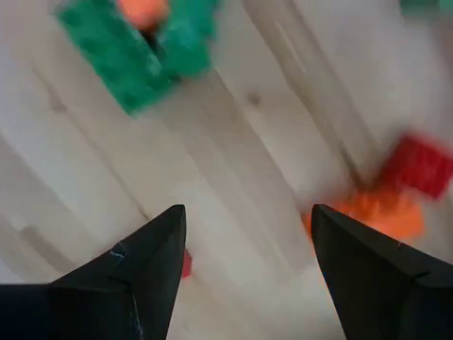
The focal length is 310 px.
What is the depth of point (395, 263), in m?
0.07
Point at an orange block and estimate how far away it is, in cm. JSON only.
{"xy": [380, 207], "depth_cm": 18.0}
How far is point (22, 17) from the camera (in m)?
0.17
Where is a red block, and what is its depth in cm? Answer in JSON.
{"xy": [422, 166], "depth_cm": 17.7}
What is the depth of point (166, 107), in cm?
18.7
